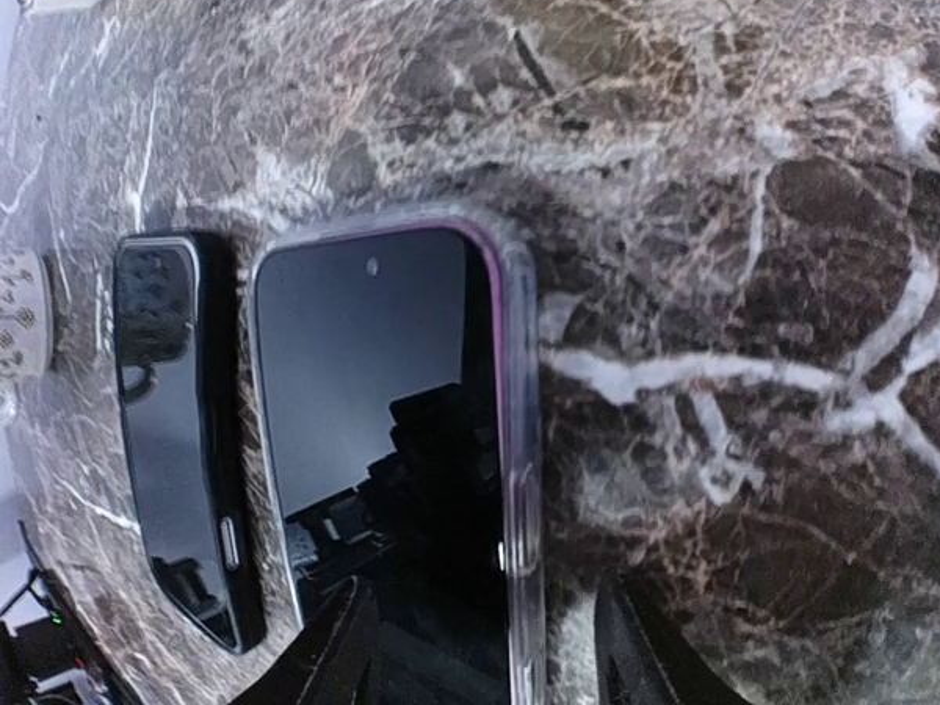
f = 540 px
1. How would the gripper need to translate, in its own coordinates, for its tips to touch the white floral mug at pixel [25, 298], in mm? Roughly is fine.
The TCP reaches the white floral mug at pixel [25, 298] after a tool-frame translation of 275 millimetres left, 2 millimetres up and 159 millimetres forward.
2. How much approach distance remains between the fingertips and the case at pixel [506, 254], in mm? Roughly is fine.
Along the gripper's pointing direction, the case at pixel [506, 254] lies ahead of the fingertips by 24 millimetres.
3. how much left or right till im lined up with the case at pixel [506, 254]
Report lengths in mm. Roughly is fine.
The lateral offset of the case at pixel [506, 254] from the gripper fingertips is 3 millimetres right.
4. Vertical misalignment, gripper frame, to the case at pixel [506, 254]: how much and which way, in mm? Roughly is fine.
In the end effector's frame, the case at pixel [506, 254]'s up/down displacement from the approach line is 60 millimetres up.
